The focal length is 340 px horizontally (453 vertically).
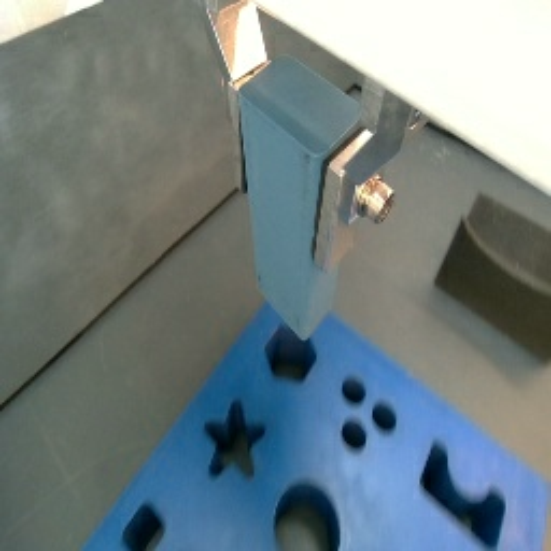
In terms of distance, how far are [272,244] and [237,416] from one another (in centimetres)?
14.5

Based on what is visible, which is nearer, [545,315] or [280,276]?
[280,276]

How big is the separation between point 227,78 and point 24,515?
0.299 m

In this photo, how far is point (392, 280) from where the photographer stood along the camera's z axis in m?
0.381

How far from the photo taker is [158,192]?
0.390 meters

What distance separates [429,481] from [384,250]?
7.98 inches

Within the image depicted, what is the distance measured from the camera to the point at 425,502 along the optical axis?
22.3 centimetres

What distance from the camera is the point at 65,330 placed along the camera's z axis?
33.5 centimetres

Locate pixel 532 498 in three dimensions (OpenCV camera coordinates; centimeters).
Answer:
(17.7, 11.1, 22.5)

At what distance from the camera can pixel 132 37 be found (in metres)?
0.375

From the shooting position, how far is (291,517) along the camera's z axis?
0.853 ft

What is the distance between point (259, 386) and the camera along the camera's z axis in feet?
0.867

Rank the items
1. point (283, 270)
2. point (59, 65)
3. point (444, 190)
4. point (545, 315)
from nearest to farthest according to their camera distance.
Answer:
1. point (283, 270)
2. point (545, 315)
3. point (59, 65)
4. point (444, 190)

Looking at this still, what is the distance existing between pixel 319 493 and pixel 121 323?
238 millimetres

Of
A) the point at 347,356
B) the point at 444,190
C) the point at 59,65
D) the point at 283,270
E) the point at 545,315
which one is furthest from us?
the point at 444,190

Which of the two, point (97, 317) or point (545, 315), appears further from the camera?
point (97, 317)

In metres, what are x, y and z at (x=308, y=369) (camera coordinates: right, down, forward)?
(0.036, 0.062, 0.307)

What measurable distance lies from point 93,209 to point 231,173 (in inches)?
6.75

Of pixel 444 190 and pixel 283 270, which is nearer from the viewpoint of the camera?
pixel 283 270

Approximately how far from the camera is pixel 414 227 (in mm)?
423

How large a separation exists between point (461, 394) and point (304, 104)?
11.34 inches

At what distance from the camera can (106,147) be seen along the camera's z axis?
0.359 metres

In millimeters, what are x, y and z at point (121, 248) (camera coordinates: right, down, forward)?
(-161, -24, 367)
